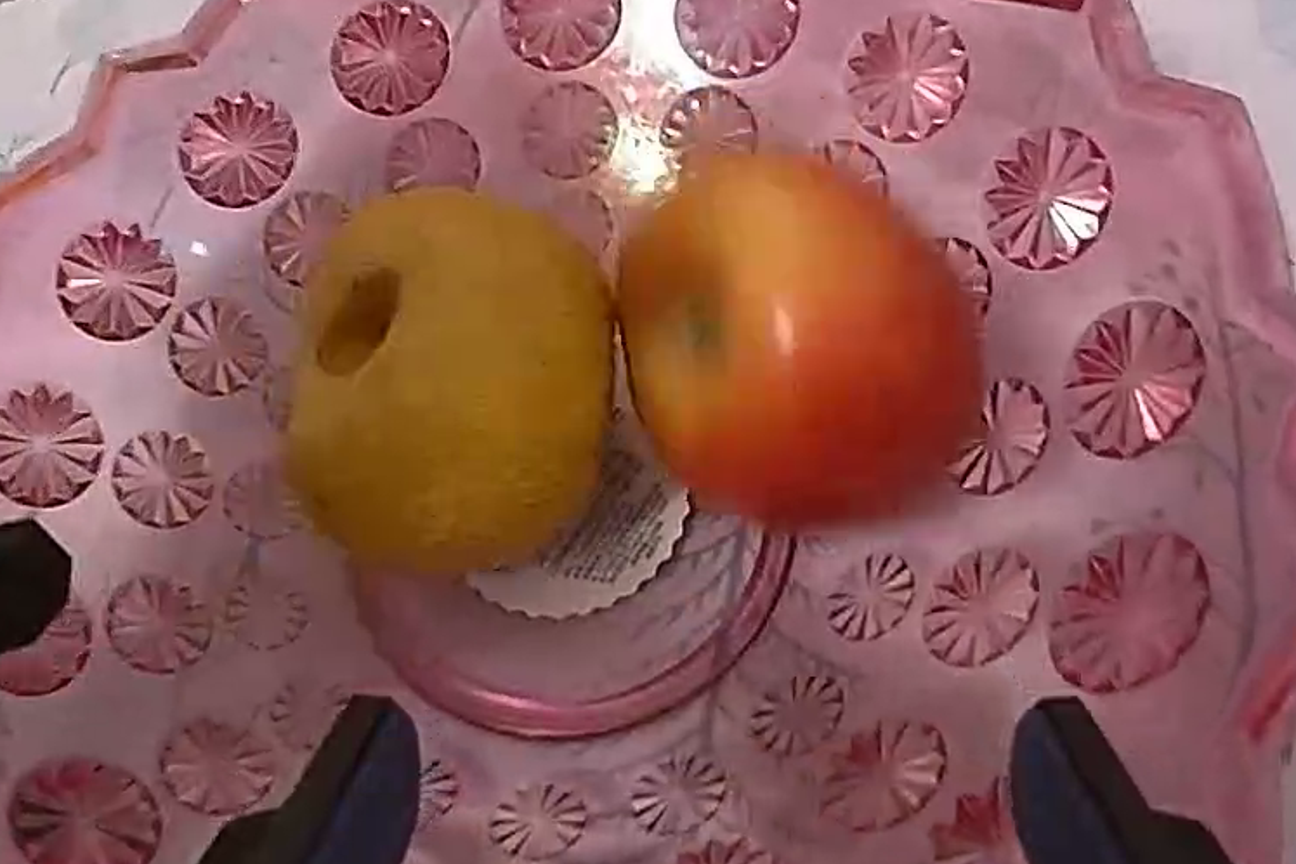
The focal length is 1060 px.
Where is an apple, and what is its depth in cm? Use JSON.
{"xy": [798, 330], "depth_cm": 16.8}
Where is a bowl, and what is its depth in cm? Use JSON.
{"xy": [1145, 630], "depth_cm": 15.1}
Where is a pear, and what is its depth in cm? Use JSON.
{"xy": [450, 403], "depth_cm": 17.3}
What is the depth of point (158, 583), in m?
0.197
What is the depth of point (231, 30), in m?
0.222
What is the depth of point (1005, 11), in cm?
19.8
